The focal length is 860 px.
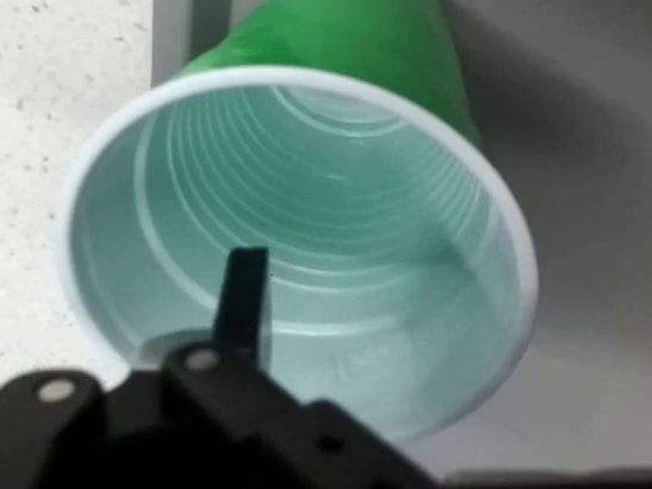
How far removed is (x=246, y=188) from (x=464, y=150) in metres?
0.097

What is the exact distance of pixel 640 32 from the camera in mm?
248

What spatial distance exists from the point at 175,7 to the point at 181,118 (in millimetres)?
59

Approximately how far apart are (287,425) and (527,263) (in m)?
0.071

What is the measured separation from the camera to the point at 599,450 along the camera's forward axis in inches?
13.84

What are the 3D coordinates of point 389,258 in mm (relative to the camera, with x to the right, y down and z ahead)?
(16, 3, 214)

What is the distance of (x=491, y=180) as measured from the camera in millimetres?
142

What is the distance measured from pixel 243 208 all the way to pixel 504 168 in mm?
99

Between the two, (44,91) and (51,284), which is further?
(51,284)

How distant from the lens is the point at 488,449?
36.0 centimetres

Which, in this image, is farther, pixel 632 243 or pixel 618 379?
pixel 618 379

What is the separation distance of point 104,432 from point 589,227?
21.3 cm

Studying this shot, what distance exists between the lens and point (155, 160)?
19.7 centimetres

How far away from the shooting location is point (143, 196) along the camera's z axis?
0.636 ft

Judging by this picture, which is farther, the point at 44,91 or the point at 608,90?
the point at 44,91

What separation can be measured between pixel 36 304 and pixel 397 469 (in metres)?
0.285

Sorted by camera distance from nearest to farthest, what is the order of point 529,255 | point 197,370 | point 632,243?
point 197,370
point 529,255
point 632,243

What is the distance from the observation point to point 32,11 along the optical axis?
0.887 feet

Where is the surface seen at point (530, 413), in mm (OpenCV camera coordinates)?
(80, 66, 345)

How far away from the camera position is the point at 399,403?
0.188m

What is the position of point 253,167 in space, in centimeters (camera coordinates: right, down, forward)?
(-2.0, -2.1, 23.1)

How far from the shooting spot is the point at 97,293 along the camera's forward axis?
17.9 centimetres

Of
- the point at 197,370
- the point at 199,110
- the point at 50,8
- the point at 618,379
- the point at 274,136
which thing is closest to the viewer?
the point at 197,370
